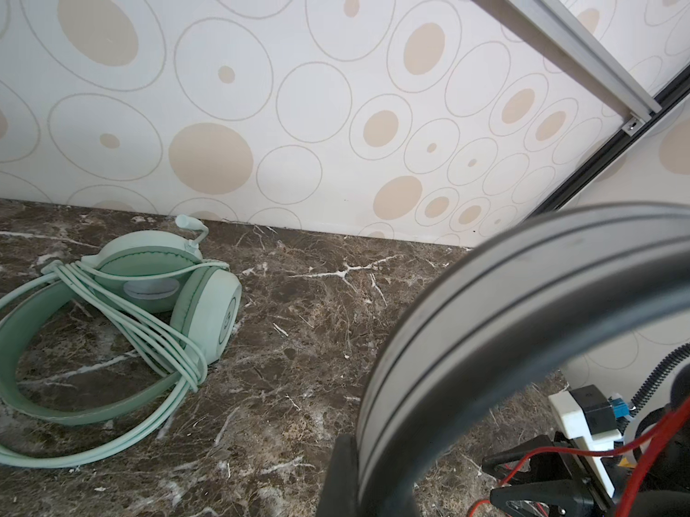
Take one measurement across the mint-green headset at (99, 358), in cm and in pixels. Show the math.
True span ≈ 17.7 cm
Edges: (41, 275), (151, 431)
Apparent span = √((151 − 41)² + (431 − 275)²) = 191 px
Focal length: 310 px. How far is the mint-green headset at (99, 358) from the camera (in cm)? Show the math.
Distance from the camera = focal length × true span / apparent span = 310 × 17.7 / 191 = 28.7 cm
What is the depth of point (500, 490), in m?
0.323
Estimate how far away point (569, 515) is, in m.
0.294
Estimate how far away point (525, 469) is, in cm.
36.8
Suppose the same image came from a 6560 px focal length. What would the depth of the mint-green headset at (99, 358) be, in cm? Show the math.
Distance from the camera = focal length × true span / apparent span = 6560 × 17.7 / 191 = 607.9 cm
